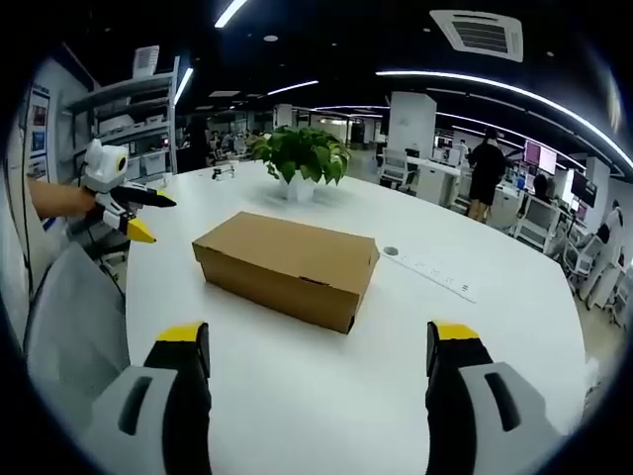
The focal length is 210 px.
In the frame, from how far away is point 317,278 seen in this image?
0.879 feet

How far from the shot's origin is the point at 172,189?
993mm

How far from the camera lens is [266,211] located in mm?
705

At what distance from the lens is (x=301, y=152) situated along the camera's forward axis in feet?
2.243

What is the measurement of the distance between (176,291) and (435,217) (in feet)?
2.912

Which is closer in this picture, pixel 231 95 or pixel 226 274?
pixel 226 274

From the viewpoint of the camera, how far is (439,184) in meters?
2.622

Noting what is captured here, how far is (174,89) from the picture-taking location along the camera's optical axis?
1.412 m

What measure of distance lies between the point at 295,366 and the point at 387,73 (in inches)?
192.52

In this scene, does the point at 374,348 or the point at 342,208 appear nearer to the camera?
the point at 374,348

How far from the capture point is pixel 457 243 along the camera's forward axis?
1.826 ft

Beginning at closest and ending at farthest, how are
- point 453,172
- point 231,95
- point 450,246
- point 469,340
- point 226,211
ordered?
point 469,340, point 450,246, point 226,211, point 453,172, point 231,95

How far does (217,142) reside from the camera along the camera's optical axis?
17.083ft

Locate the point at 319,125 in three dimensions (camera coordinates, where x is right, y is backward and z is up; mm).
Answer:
(87, -5642, 3246)

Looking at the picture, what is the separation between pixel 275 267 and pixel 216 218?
1.544ft

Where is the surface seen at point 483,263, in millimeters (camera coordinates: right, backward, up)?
(478, -456, -86)

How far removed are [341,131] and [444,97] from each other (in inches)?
127.55

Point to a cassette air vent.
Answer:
(481,30)
